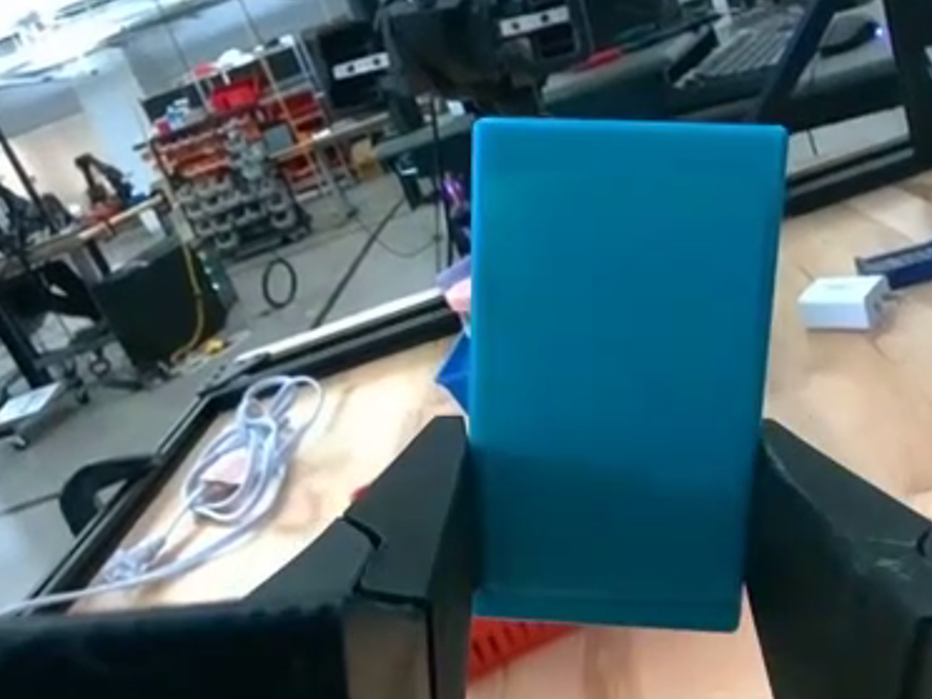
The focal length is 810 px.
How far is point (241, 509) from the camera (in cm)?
55.4
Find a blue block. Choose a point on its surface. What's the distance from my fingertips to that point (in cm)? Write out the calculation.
Where the fingertips would meet: at (633, 455), depth ≈ 11.0 cm
Blue block: at (627, 209), depth ≈ 8.8 cm
Ahead = object depth - fingertip depth = 8.8 - 11.0 = -2.2 cm
Right of the fingertips ≈ -0.3 cm
Down from the fingertips ≈ -3.0 cm
Straight-line distance = √(ahead² + right² + down²) = √((-2.2)² + (-0.3)² + (-3.0)²) = 3.7 cm
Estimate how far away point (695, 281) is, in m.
0.089
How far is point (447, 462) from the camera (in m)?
0.090
